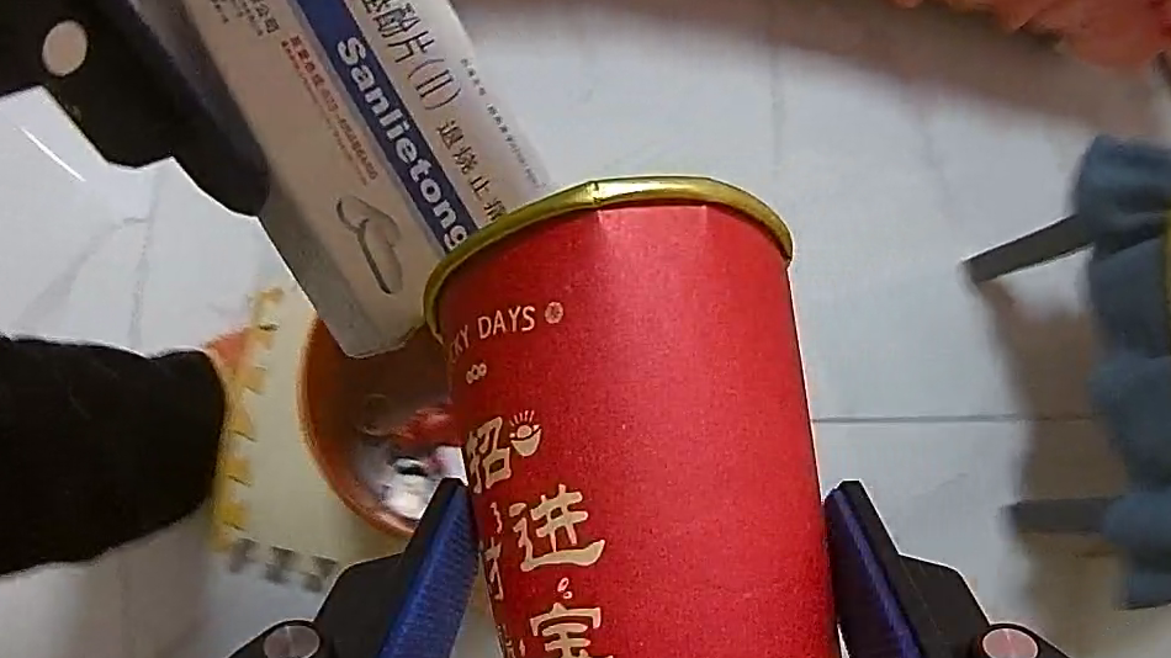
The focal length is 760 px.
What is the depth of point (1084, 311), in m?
1.041
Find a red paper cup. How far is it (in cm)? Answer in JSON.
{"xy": [642, 482], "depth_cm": 9.2}
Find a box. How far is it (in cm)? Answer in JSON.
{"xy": [322, 64], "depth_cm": 12.1}
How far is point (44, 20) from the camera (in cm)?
6.4
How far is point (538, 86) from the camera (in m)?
0.899
